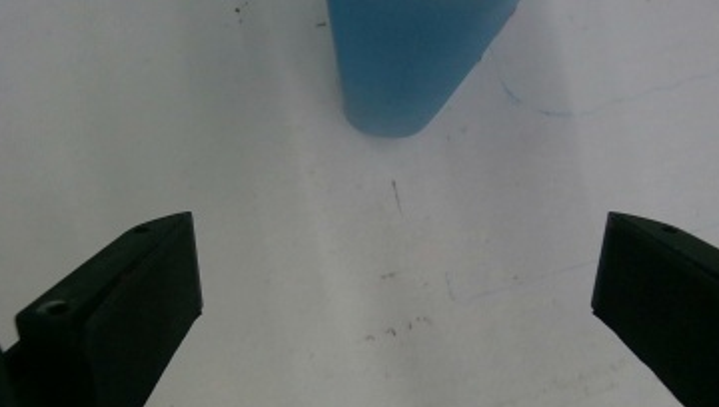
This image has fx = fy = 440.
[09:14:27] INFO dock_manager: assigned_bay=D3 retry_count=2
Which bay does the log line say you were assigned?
The log line says I was assigned bay D3.
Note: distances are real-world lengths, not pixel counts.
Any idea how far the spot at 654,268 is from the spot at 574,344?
15.6 centimeters.
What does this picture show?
It shows a blue object with a rounded end at the top, on a pale, scuffed surface, with a black gripper finger on each side.
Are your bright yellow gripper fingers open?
They're open, but black, not yellow.
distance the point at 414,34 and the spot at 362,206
13.8 centimeters.
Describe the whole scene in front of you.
A smooth object with a rounded end, in blue, comes into view from the top edge, over a pale surface with dark scuffs and faint blue lines. My two black gripper fingers show at the lower left and lower right, with nothing between them but the marked surface.
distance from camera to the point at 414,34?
7.8 centimeters.
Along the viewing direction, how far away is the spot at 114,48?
21.0 centimeters.
